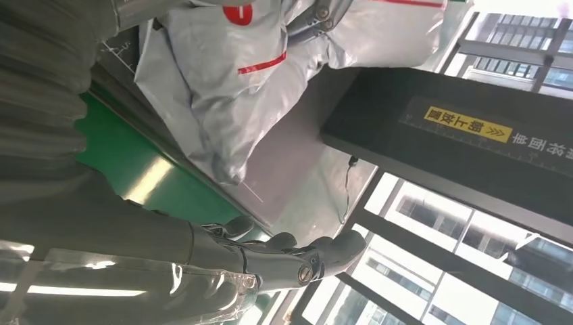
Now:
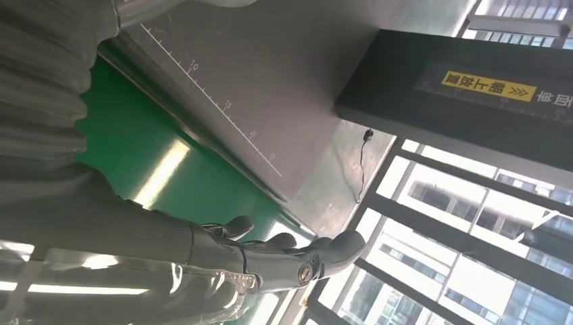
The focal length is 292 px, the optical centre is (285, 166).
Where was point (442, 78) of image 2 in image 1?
[424, 113]
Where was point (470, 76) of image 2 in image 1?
[451, 113]
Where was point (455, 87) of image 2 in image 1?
[436, 122]
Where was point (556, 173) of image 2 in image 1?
[528, 215]
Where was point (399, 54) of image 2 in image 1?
[384, 86]
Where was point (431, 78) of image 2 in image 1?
[414, 112]
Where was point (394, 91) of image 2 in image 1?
[378, 123]
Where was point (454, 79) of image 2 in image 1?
[436, 115]
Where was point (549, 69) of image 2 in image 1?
[524, 112]
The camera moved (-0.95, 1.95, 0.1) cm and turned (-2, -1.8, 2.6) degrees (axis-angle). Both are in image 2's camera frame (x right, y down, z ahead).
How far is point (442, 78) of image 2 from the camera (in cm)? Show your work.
Same point in image 1: (424, 113)
Lens distortion: small
Without the rotation = (424, 113) rotated by (2, 1.8, -2.6) degrees = (434, 95)
Parallax in y = 95 - 78 = 17 px
Pixels from centre = 95 - 166 = -71 px
Depth = (focal length · move down - pixels from centre · move ahead) / parallax = (292 · 1.95 - (-71) · 0.1) / 17 = (569.4 - (-7.1)) / 17 = 576.5 / 17 = 33.9 cm
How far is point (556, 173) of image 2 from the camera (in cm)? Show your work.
Same point in image 1: (528, 215)
Lens distortion: small
Without the rotation = (528, 215) rotated by (2, 1.8, -2.6) degrees = (545, 194)
Parallax in y = 194 - 173 = 21 px
Pixels from centre = 194 - 166 = 28 px
Depth = (focal length · move down - pixels from centre · move ahead) / parallax = (292 · 1.95 - 28 · 0.1) / 21 = (569.4 - 2.8) / 21 = 566.6 / 21 = 27.0 cm
